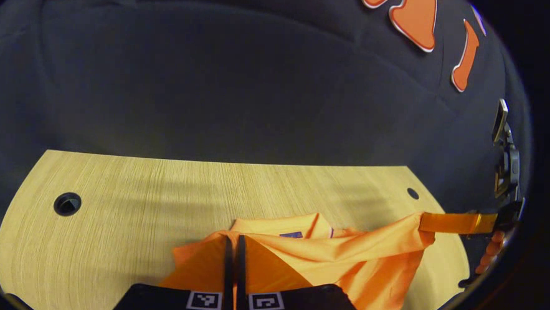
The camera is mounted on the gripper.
* **measured depth of the spot at pixel x=237, y=91 (inches):** 12
* **measured depth of the spot at pixel x=245, y=243 (inches):** 5
* **measured depth of the spot at pixel x=77, y=226 (inches):** 7
* **measured depth of the spot at pixel x=308, y=222 (inches):** 13
* **measured depth of the spot at pixel x=359, y=212 (inches):** 15
* **measured depth of the spot at pixel x=291, y=219 (inches):** 13
